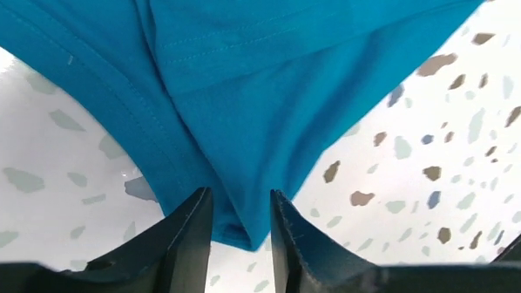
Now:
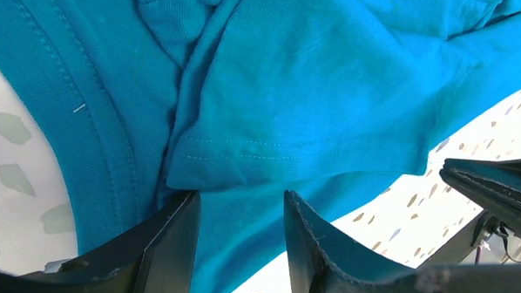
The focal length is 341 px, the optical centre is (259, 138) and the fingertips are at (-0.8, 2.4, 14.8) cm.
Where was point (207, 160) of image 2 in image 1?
[188, 60]
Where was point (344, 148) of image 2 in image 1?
[357, 2]
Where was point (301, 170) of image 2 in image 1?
[310, 41]
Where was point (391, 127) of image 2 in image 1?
out of view
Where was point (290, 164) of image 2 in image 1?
[288, 38]
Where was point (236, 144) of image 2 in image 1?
[212, 38]
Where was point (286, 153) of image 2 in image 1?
[274, 29]
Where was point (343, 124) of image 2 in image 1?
out of view
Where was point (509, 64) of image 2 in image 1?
out of view
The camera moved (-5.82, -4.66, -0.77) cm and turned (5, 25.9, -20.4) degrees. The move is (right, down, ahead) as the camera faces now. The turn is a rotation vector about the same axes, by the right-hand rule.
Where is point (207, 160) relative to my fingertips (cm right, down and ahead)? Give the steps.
Match in image 1: (188, 60)
Lens distortion: small
With the camera's turn undone = (188, 60) rotated by (-5, -25.9, 20.4) degrees = (40, 24)
Shift in x = 40 - 207 = -167 px
Pixels from centre = 40 - 259 = -219 px
Depth = (focal length * move right - pixels from centre * move ahead) / shift = (341 * (-5.82) - (-219) * (-0.77)) / (-167) = (-1984.62 - 168.63) / (-167) = -2153.25 / (-167) = 12.9 cm
Right of the camera = (x - centre x) * depth / focal length = (207 - 259) * 12.9 / 341 = -2.0 cm
Down from the camera = (y - centre y) * depth / focal length = (160 - 138) * 12.9 / 341 = 0.8 cm
From the fingertips = (right, down, depth) - fingertips = (-2.0, 0.8, 12.9) - (-0.8, 2.4, 14.8) = (-1.2, -1.6, -1.9) cm
If I closed now, would that point be between the fingertips? no
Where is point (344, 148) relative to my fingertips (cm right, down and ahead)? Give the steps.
Match in image 1: (357, 2)
Lens distortion: small
With the camera's turn undone = (357, 2) rotated by (-5, -25.9, 20.4) degrees = (235, 54)
Shift in x = 235 - 344 = -109 px
Pixels from centre = 235 - 259 = -24 px
Depth = (focal length * move right - pixels from centre * move ahead) / shift = (341 * (-5.82) - (-24) * (-0.77)) / (-109) = (-1984.62 - 18.48) / (-109) = -2003.1 / (-109) = 18.4 cm
Right of the camera = (x - centre x) * depth / focal length = (344 - 259) * 18.4 / 341 = 4.6 cm
Down from the camera = (y - centre y) * depth / focal length = (148 - 138) * 18.4 / 341 = 0.5 cm
From the fingertips = (right, down, depth) - fingertips = (4.6, 0.5, 18.4) - (-0.8, 2.4, 14.8) = (5.4, -1.9, 3.6) cm
If I closed now, would that point be between the fingertips? no
